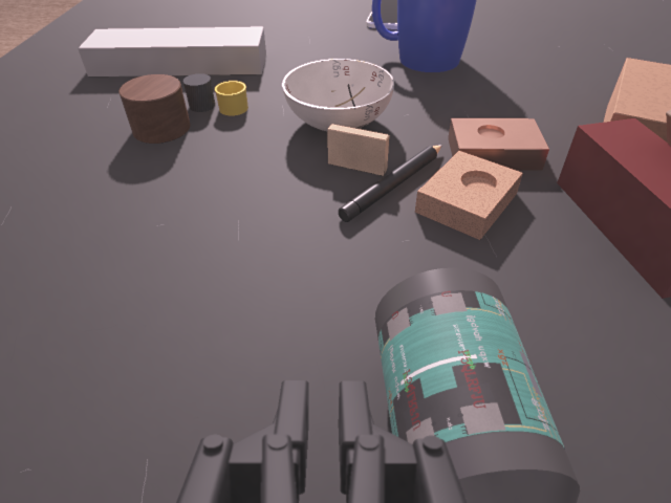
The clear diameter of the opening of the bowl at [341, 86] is 3.9 in.
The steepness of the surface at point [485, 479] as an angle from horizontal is 40 degrees.
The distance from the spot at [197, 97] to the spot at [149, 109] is 2.7 in.
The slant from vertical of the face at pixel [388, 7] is 90 degrees.
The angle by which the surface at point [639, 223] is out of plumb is 0 degrees.
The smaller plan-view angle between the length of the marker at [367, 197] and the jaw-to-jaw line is 47 degrees.
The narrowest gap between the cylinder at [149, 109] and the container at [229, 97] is 1.3 in.
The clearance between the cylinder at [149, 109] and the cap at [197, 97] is 0.6 in.
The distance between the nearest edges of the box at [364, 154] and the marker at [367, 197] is 0.3 in.
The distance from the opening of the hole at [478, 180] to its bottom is 0.2 in.
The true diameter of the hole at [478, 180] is 1.1 in.
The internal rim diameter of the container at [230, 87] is 1.1 in.
